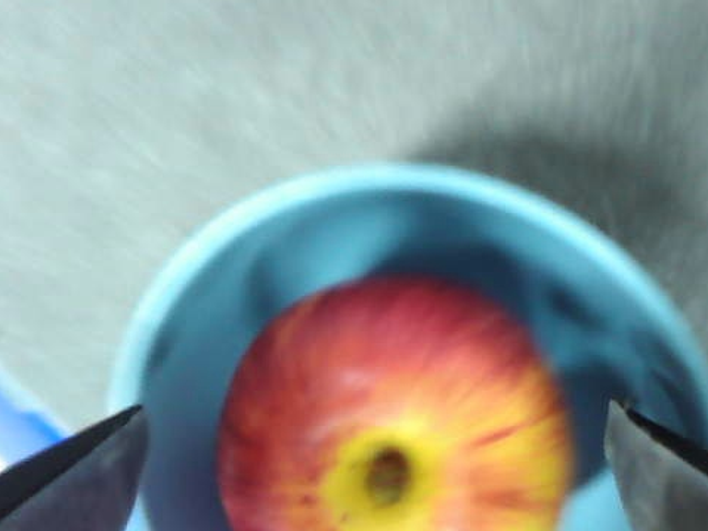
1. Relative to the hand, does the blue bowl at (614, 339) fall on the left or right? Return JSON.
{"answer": "right"}
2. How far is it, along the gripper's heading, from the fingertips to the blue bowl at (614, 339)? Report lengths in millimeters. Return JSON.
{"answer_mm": 14}
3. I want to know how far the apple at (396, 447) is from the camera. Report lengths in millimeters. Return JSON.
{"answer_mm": 125}
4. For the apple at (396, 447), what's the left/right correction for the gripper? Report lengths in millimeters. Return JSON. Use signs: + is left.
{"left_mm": -2}
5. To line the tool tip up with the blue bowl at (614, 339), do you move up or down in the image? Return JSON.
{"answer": "up"}
